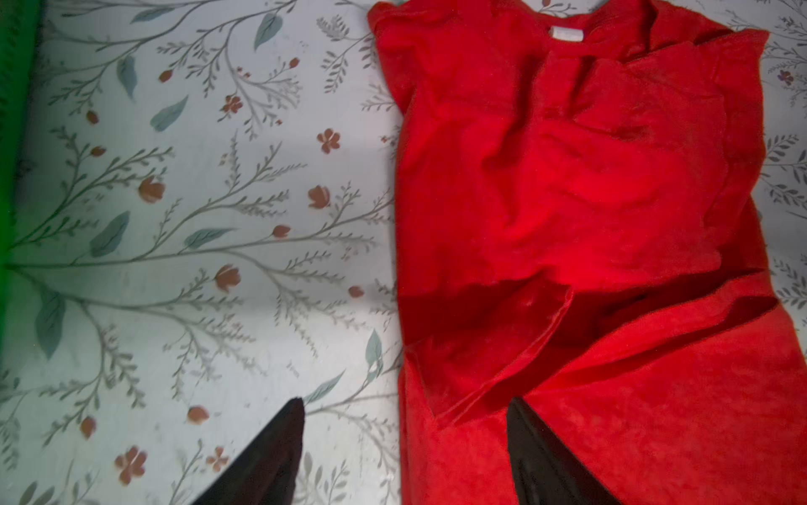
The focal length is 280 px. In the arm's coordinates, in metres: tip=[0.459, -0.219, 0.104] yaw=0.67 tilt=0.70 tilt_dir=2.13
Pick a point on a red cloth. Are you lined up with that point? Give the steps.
Red cloth: pixel (586, 295)
Going straight down, the gripper lands at: (387, 371)
Error right in the picture ≈ 0.132 m
Error up in the picture ≈ 0.045 m
Picture right, in the arm's axes = (cos(yaw), sin(yaw)) = (cos(0.67), sin(0.67)) = (0.784, 0.621)
Picture up, in the arm's axes = (-sin(yaw), cos(yaw)) = (-0.621, 0.784)
Move = error right × picture right + error up × picture up = 0.132 × (0.784, 0.621) + 0.045 × (-0.621, 0.784) = (0.076, 0.117) m
Target = tip + move = (0.459, -0.219) + (0.076, 0.117) = (0.535, -0.102) m
Distance to move = √(0.076² + 0.117²) = 0.140 m
Lined up (within 0.02 m)? 0.140 ≥ 0.02, so no
